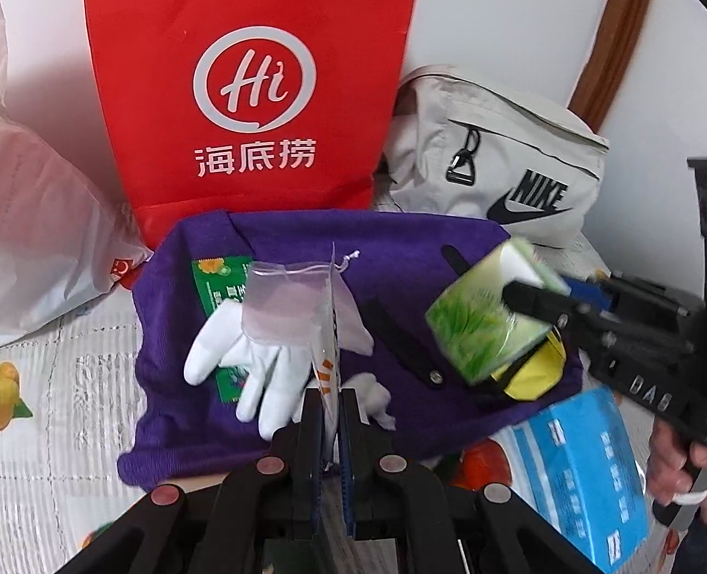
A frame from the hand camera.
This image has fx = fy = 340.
Estimate the distance between the camera and the point at (224, 442).
=> 18.5cm
Of the point at (100, 515) and the point at (426, 96), which one is farther from the camera?
=> The point at (426, 96)
Which is farther from the spot the photo was taken from, the point at (61, 274) or the point at (369, 214)?
=> The point at (369, 214)
Give me the range from the camera to the point at (146, 343).
=> 19.4cm
I need to know if the point at (384, 328) is closer than 54cm to the camera. Return a boolean.
=> True
